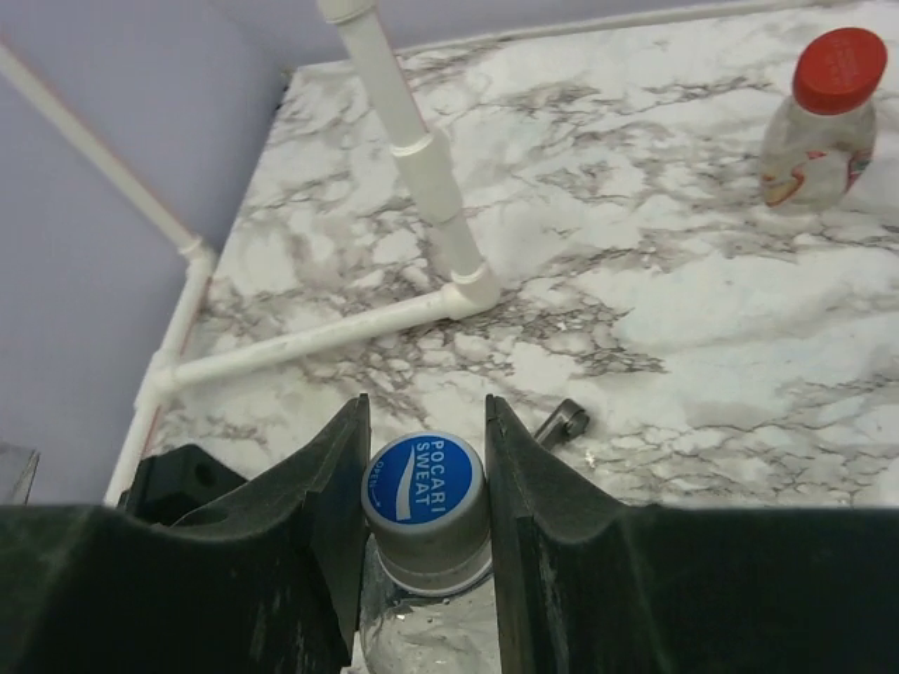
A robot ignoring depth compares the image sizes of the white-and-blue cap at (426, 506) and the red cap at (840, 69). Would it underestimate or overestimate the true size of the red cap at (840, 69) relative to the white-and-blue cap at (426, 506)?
underestimate

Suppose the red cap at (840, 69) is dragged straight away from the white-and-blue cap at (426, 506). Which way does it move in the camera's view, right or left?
right

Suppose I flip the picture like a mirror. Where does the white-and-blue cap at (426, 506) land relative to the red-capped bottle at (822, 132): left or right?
right

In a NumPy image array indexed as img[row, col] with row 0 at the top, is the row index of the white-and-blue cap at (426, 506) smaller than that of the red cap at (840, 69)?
no

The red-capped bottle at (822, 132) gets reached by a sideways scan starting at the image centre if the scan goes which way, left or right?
right

